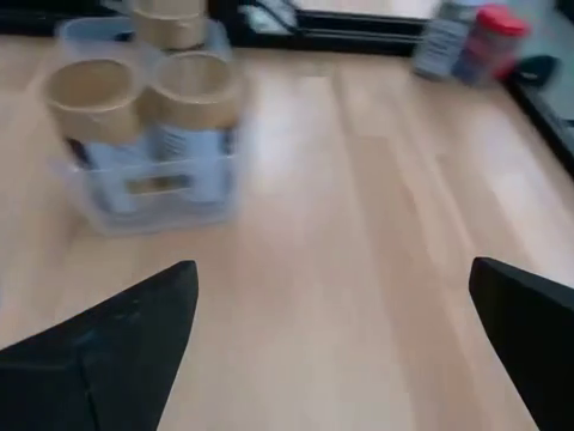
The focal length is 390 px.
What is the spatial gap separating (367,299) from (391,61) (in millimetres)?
361

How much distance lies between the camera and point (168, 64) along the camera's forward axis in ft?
0.868

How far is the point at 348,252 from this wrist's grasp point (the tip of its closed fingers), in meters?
0.219

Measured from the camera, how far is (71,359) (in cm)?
6.0

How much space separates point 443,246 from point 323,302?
12.3cm

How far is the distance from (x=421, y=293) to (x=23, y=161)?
36.1cm

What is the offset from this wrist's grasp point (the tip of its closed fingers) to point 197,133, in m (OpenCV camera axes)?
(-0.072, -0.073, 0.153)

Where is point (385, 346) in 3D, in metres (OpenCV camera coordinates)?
(0.070, 0.093, 0.277)

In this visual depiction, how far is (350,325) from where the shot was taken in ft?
0.934

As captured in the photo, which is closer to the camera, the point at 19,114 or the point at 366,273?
the point at 366,273

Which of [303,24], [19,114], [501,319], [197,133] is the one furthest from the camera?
[303,24]

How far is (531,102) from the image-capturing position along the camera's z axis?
0.467 meters

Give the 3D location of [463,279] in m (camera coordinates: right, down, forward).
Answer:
(0.146, 0.053, 0.319)

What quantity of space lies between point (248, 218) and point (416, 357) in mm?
170

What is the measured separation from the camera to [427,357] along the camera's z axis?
0.275 meters

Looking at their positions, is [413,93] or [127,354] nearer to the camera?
[127,354]

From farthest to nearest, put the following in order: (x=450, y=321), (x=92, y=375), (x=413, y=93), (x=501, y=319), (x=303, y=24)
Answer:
(x=303, y=24)
(x=413, y=93)
(x=450, y=321)
(x=501, y=319)
(x=92, y=375)

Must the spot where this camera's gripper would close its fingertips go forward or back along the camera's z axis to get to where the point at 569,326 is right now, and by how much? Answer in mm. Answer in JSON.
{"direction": "back", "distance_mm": 37}

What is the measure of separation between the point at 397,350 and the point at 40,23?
530mm

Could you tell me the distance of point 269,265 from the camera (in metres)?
0.309

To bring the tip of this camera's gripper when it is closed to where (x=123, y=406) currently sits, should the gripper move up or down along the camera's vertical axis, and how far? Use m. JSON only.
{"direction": "down", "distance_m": 0.017}

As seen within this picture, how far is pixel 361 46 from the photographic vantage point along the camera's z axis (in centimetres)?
52.0

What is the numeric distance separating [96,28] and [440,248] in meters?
0.382

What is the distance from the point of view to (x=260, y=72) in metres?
0.473

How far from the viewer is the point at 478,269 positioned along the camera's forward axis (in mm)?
103

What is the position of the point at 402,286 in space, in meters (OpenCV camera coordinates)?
(0.092, 0.057, 0.309)
